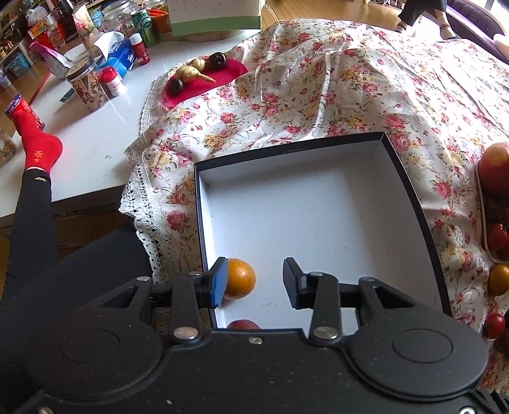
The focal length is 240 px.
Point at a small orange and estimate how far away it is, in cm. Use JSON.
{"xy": [240, 279], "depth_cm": 18.9}
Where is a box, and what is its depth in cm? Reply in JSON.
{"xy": [318, 223], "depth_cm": 23.4}
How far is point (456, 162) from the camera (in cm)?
21.8
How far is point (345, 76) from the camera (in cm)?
31.3
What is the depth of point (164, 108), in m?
0.413
